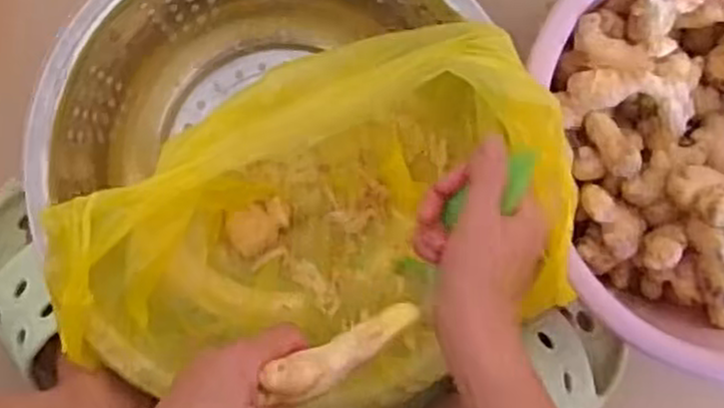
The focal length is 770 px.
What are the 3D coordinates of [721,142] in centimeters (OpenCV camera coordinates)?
(26.3, -4.8, 59.1)

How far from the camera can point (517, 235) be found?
463mm

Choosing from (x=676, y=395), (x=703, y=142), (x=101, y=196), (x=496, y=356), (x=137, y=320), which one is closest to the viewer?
(x=496, y=356)

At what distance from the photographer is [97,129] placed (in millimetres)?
577

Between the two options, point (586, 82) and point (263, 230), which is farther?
point (263, 230)

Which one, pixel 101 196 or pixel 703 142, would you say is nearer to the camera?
pixel 101 196

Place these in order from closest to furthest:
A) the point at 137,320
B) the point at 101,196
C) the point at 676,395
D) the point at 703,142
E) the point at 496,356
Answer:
the point at 496,356, the point at 101,196, the point at 137,320, the point at 703,142, the point at 676,395

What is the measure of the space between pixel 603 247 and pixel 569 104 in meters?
0.106

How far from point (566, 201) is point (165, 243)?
0.888 ft

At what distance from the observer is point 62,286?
501 millimetres

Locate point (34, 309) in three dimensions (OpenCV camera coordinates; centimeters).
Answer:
(-24.5, 7.7, 56.4)

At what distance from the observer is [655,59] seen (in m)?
0.560

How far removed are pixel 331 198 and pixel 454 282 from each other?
210 millimetres

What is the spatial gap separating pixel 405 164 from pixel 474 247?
17.7 cm

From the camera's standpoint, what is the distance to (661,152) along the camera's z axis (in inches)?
22.26

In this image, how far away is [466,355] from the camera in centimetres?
43.3

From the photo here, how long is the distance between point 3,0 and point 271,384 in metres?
0.489

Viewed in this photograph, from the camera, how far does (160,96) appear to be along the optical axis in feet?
1.964

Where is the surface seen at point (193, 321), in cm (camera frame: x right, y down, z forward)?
(-12.8, 8.7, 58.3)

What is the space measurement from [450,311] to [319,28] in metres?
0.285

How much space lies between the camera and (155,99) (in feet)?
1.957

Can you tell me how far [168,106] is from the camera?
604mm

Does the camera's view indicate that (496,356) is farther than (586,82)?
No
